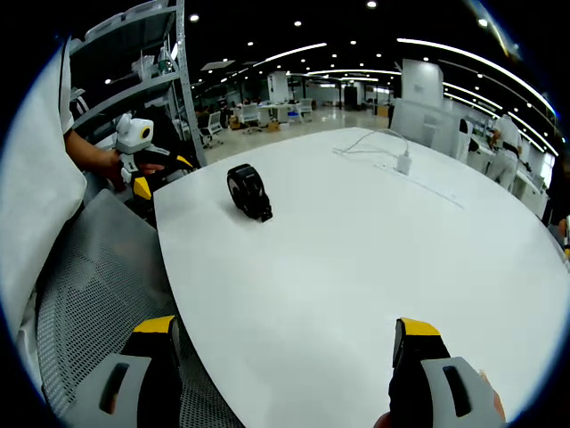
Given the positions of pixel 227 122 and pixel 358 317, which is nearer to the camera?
pixel 358 317

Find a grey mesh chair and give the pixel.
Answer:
(99, 285)

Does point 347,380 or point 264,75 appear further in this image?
point 264,75

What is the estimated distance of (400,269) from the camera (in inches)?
8.72

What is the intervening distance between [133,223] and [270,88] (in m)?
5.754

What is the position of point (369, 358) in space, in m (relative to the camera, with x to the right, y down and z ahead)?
(0.082, 0.133, 0.143)

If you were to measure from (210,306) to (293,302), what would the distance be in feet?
0.330

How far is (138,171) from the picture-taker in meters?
0.248

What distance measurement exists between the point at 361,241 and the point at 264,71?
614.7 centimetres

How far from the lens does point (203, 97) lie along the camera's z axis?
163.42 inches

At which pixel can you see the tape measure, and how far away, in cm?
[250, 189], 30.6 cm

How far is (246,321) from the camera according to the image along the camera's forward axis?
18.8 centimetres

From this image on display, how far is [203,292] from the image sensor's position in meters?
0.217

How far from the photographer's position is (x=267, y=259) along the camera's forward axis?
0.257m

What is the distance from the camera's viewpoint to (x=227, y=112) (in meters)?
4.404

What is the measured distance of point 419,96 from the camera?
2638mm

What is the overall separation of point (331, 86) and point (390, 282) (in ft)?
20.148

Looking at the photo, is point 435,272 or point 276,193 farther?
point 276,193

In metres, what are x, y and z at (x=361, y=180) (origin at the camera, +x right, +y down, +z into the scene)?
(0.174, -0.109, 0.413)
